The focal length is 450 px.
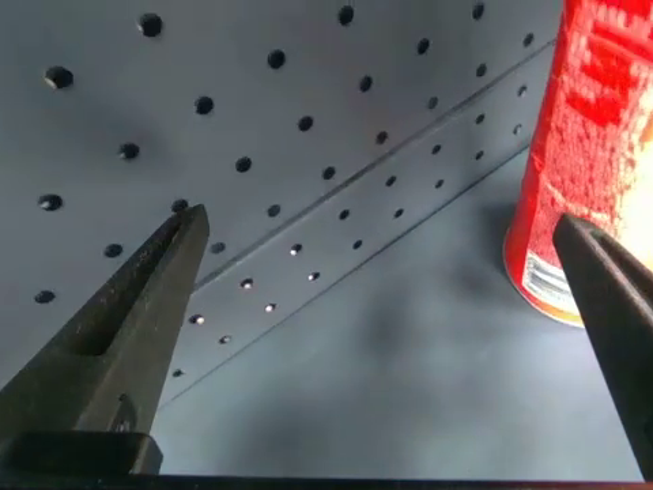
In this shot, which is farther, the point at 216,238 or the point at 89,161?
the point at 216,238

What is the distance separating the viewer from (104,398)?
7.6 centimetres

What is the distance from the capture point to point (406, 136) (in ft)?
0.59

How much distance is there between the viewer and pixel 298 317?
20.9cm

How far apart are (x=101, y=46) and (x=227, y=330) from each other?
12.1 centimetres

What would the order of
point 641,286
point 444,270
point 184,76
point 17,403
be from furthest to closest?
point 444,270 → point 184,76 → point 641,286 → point 17,403

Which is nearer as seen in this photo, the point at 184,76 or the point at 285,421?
the point at 184,76

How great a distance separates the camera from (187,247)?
0.377 ft

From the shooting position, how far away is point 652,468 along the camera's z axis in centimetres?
8.2

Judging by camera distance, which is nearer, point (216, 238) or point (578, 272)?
point (578, 272)

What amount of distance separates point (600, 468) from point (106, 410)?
0.16 meters

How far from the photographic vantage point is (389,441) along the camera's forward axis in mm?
171

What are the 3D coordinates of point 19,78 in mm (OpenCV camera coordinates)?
(-69, -37, 102)

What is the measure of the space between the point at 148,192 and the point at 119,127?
0.074 feet

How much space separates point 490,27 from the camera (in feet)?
0.54

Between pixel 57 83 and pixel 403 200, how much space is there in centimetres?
13.8

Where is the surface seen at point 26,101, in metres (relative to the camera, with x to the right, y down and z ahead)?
(-0.069, -0.033, 0.106)

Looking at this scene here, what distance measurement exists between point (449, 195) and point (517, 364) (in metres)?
0.09

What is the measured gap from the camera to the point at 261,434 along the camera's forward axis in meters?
0.18

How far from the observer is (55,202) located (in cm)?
12.4

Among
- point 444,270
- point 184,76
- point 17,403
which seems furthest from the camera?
point 444,270

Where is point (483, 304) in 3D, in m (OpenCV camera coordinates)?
(0.068, 0.026, 0.191)

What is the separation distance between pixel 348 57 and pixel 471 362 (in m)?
0.12
